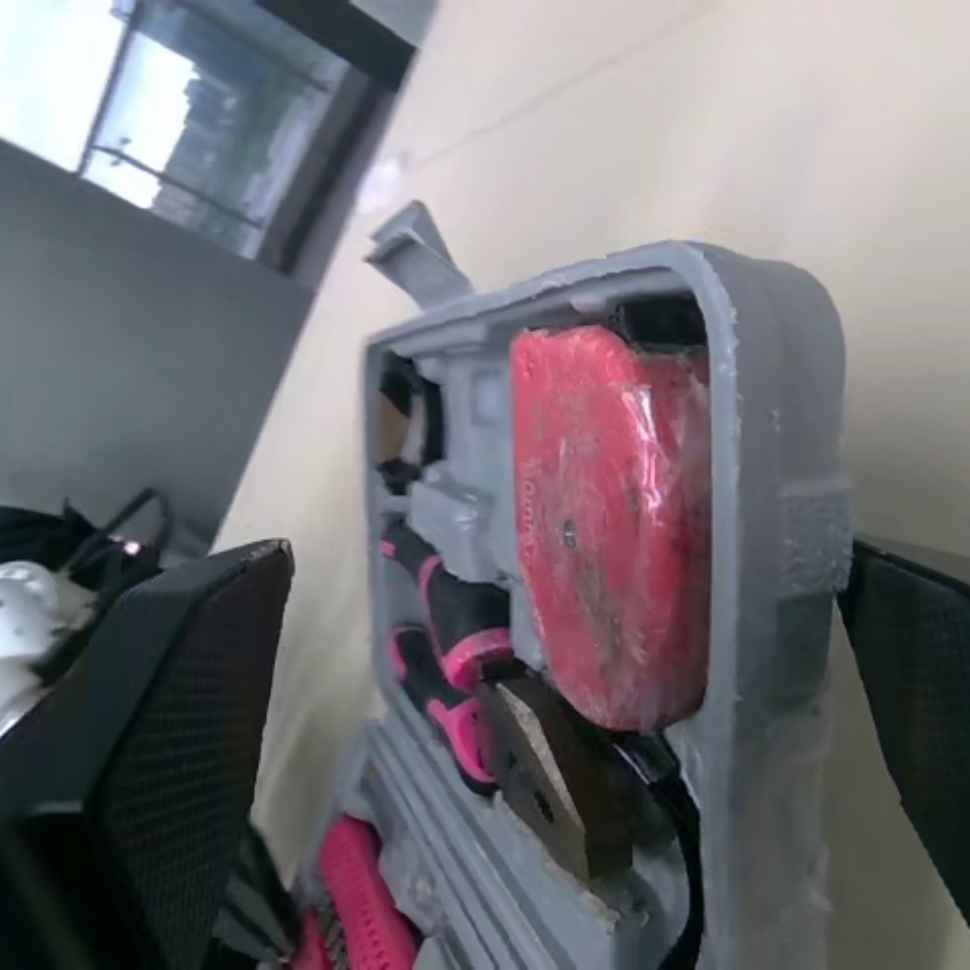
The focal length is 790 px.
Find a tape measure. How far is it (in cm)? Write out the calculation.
Position in the image: (611, 524)
Edges: (610, 330), (610, 728)
Apparent size = 728 - 330 = 398 px
True size ~ 5.1 cm
Depth = focal length * true size / apparent size = 790 * 5.1 / 398 = 10.1 cm
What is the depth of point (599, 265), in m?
0.105
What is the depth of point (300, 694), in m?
0.399
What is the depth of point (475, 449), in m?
0.192
